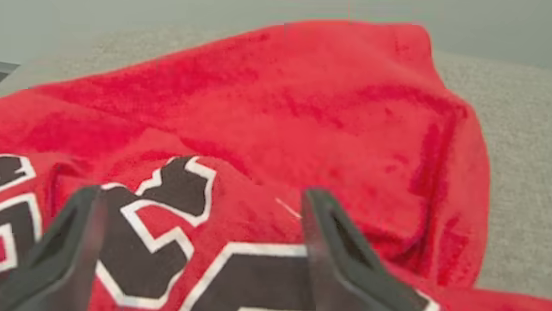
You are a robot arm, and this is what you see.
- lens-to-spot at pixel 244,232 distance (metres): 0.135
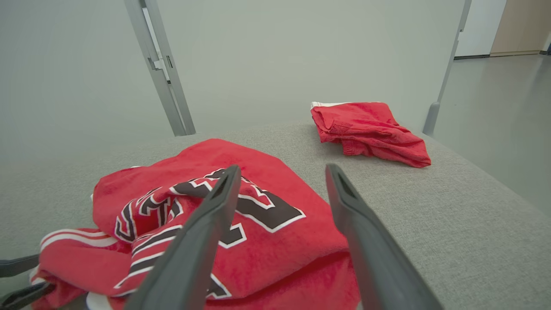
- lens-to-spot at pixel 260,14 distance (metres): 0.608
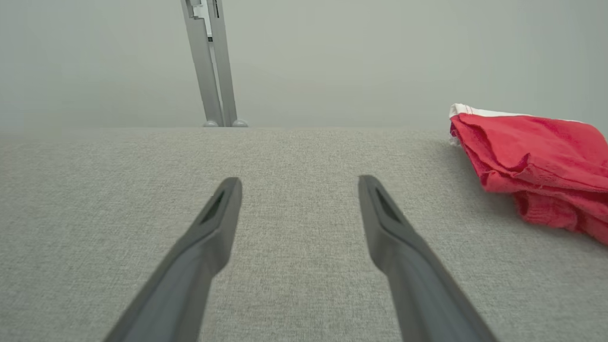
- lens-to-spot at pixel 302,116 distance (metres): 0.689
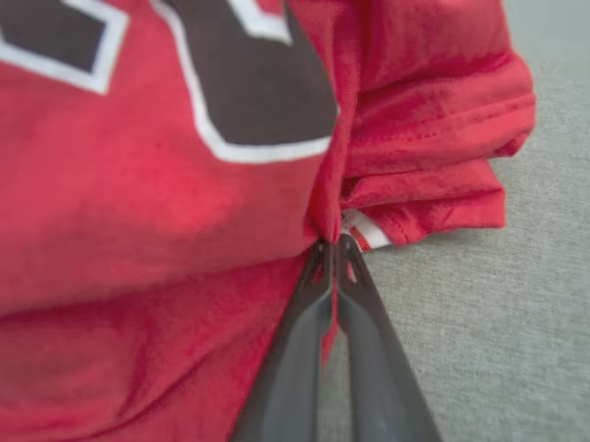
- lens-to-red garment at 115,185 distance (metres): 0.053
